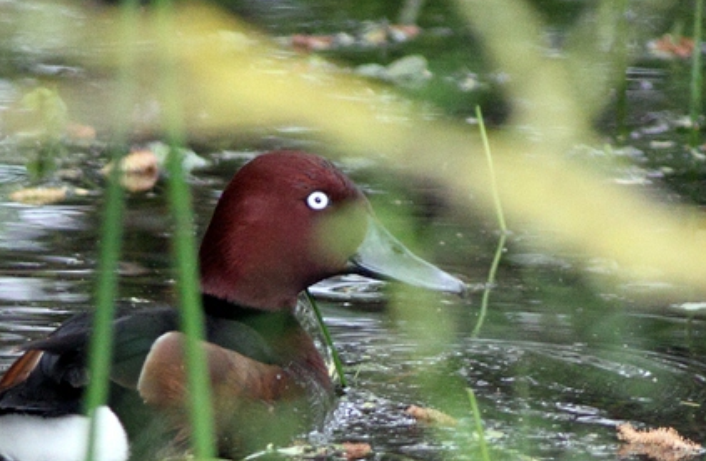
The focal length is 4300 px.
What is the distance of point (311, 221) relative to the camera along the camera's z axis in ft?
37.9

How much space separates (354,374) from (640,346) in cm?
95

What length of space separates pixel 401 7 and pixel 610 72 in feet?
8.27

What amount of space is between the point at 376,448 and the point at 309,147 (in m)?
6.35

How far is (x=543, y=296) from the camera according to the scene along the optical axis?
42.5 ft

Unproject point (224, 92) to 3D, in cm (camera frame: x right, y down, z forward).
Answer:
(-54, -58, 1804)

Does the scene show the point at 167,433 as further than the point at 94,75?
No

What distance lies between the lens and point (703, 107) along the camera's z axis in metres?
18.2

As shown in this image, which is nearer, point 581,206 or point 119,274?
point 119,274

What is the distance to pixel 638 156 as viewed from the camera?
16.4m

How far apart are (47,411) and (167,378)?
17.4 inches

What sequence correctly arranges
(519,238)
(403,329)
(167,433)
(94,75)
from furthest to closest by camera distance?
1. (94,75)
2. (519,238)
3. (403,329)
4. (167,433)

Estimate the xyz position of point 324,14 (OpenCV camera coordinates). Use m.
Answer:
(-0.14, -1.04, 20.73)

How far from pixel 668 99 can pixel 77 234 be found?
4932 millimetres

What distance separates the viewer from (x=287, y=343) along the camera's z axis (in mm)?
11172

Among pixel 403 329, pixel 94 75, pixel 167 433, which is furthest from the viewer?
pixel 94 75

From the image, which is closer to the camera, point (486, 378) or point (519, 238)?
point (486, 378)

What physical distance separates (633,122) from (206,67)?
86.5 inches

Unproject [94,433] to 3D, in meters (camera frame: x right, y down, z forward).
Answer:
(-0.26, 0.20, 4.30)

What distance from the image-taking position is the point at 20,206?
1458cm

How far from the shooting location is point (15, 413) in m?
9.65

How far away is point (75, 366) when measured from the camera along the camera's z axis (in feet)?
31.2

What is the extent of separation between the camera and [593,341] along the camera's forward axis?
39.4 feet
